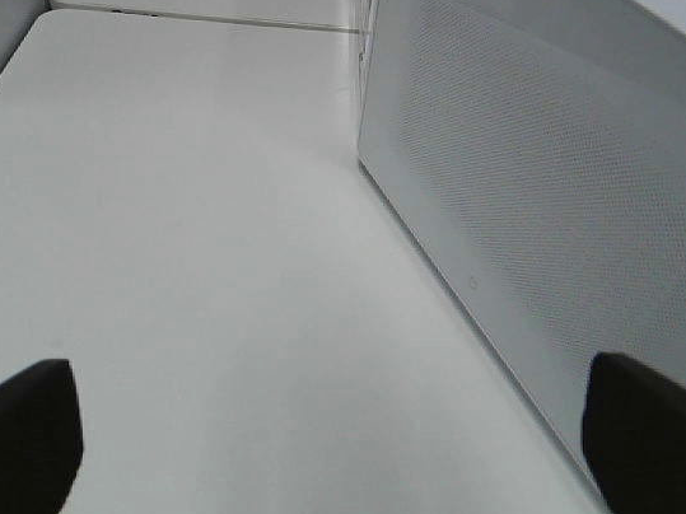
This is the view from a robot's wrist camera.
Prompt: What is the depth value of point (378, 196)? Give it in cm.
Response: About 51.8cm

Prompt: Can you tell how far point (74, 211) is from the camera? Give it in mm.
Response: About 486mm

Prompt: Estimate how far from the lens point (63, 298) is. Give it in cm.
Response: About 43.3cm

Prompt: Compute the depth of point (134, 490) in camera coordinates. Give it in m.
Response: About 0.353m

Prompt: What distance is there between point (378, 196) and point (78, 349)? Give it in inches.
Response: About 10.0in

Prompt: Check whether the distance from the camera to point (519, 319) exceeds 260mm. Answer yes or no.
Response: Yes

